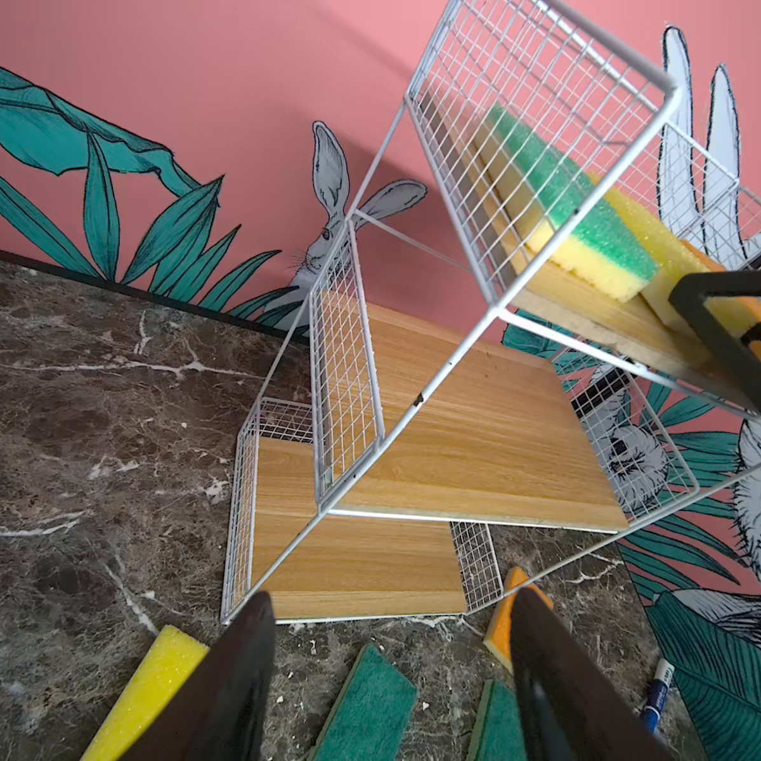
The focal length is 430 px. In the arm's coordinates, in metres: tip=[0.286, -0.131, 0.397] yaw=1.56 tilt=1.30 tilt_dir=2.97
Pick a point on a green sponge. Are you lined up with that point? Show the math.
Green sponge: pixel (370, 715)
Spot straight below the gripper: below the picture
Offset right in the picture ≈ 0.192 m
Offset up in the picture ≈ 0.044 m
Picture right, in the arm's axes = (cos(yaw), sin(yaw)) = (cos(1.56), sin(1.56)) = (0.011, 1.000)
Picture up, in the arm's axes = (-sin(yaw), cos(yaw)) = (-1.000, 0.011)
Move = offset right * picture right + offset up * picture up = 0.192 * (0.011, 1.000) + 0.044 * (-1.000, 0.011) = (-0.042, 0.192) m
Goal = tip + move = (0.286, -0.131) + (-0.042, 0.192) = (0.244, 0.061) m
Distance to move = sqrt((-0.042)^2 + 0.192^2) = 0.197 m
Lined up (within 0.02 m)? 0.197 >= 0.02, so no
